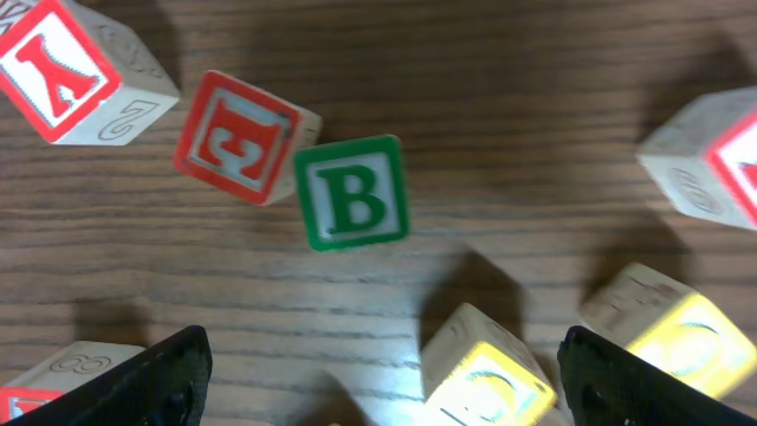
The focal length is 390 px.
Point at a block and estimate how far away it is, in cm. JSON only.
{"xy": [248, 129], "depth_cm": 10.6}
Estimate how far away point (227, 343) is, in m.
0.150
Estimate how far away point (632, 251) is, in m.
0.138
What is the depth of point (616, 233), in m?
0.137
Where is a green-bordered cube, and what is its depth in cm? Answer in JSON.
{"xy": [350, 181], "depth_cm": 10.7}
